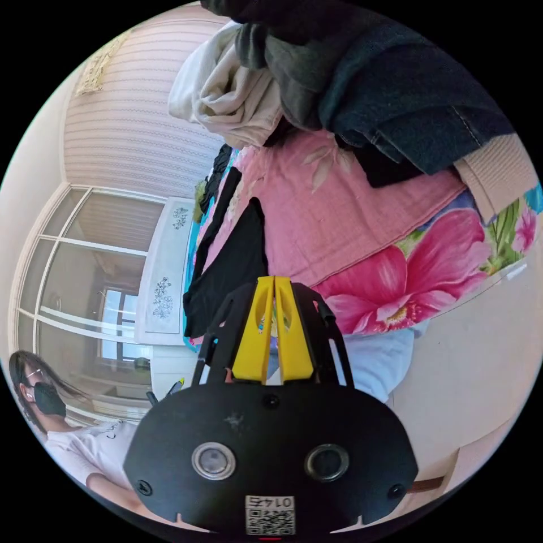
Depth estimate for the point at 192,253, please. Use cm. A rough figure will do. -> 149
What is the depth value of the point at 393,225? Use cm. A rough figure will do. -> 12
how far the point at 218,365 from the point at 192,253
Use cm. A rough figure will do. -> 166
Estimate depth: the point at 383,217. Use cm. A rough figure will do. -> 13
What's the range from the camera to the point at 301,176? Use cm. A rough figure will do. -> 23
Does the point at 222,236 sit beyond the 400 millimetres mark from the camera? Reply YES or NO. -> YES
